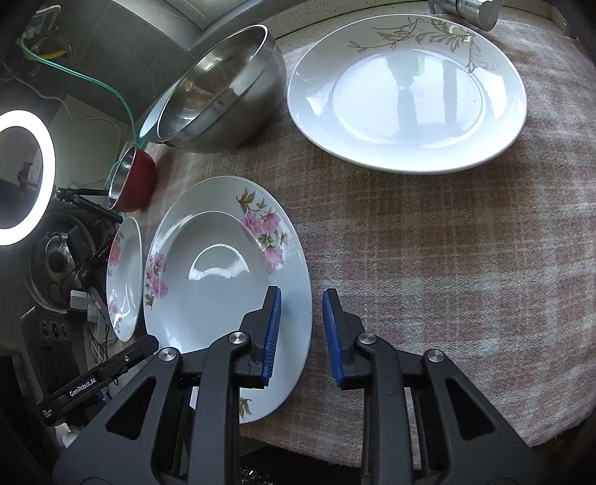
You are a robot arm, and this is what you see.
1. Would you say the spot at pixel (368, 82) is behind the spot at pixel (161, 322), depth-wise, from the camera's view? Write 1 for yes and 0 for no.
0
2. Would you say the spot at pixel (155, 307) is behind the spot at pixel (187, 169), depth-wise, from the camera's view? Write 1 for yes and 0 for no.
0
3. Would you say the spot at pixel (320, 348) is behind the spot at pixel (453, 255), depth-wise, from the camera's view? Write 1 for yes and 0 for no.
1
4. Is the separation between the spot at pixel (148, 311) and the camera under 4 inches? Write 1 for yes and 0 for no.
0
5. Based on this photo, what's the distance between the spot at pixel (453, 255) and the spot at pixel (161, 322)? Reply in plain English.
The actual distance between the spot at pixel (453, 255) and the spot at pixel (161, 322) is close to 10.0 inches.
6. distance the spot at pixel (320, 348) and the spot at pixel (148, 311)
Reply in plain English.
A straight line from the spot at pixel (320, 348) to the spot at pixel (148, 311) would be 7.3 inches long.
